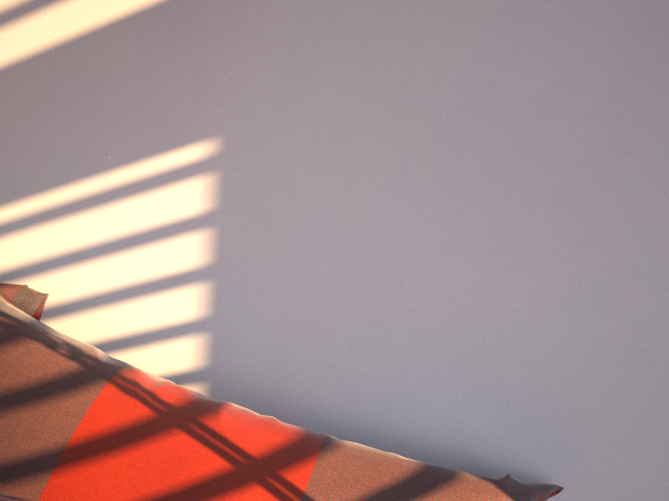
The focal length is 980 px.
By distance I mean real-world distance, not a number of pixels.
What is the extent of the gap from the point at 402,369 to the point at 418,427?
0.08 meters

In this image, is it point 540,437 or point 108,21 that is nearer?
point 540,437

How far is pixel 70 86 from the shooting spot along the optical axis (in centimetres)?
131

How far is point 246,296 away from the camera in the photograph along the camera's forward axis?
1.26m

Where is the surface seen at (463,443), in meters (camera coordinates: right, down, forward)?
(0.16, 0.24, 1.20)

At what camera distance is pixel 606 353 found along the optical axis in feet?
3.69

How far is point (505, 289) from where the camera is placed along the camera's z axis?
1.15 metres

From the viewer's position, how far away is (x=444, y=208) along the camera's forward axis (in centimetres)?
116

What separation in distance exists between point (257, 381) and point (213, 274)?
15 cm

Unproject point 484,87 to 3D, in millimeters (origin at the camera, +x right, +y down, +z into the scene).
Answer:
(163, -177, 1130)

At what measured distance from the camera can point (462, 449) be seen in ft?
3.93

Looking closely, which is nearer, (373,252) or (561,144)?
(561,144)

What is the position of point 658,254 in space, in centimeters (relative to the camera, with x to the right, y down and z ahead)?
(35, 1, 109)

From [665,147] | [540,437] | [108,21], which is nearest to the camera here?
[665,147]

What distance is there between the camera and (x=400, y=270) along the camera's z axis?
1.19m

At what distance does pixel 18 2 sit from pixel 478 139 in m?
0.64

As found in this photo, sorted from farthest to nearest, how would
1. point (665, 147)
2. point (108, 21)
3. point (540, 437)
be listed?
point (108, 21)
point (540, 437)
point (665, 147)

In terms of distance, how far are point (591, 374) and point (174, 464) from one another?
1.59ft

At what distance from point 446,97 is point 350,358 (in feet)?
1.09

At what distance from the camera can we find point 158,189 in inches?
50.6

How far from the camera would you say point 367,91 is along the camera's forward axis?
1173mm

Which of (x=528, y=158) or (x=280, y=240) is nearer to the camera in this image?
(x=528, y=158)

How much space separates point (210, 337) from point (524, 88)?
0.50m
